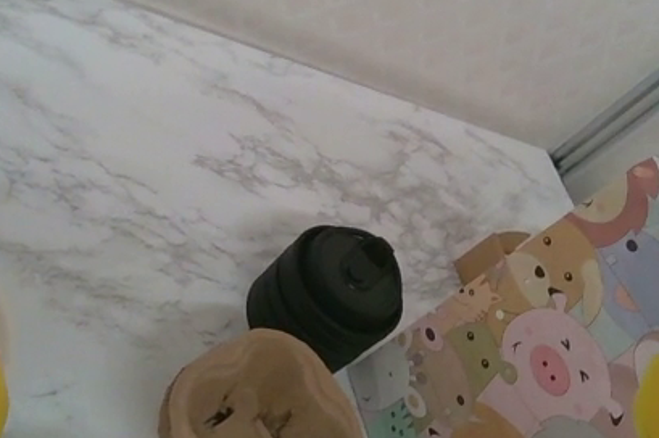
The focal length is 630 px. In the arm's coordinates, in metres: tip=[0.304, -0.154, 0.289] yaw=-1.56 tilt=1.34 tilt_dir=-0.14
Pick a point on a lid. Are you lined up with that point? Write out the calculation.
Lid: at (347, 266)
Going straight down, the gripper lands: below the image
Gap right in the image ≈ 0.147 m
Gap up in the image ≈ 0.210 m
Image right, in the arm's axes = (cos(yaw), sin(yaw)) = (cos(-1.56), sin(-1.56)) = (0.011, -1.000)
Image up, in the arm's axes = (-sin(yaw), cos(yaw)) = (1.000, 0.011)
Move = gap right × image right + gap up × image up = 0.147 × (0.011, -1.000) + 0.210 × (1.000, 0.011) = (0.212, -0.145) m
New position = tip + move = (0.304, -0.154) + (0.212, -0.145) = (0.516, -0.299) m
Length of the move = √(0.212² + (-0.145)²) = 0.257 m
Lined up (within 0.02 m)? 0.257 ≥ 0.02, so no
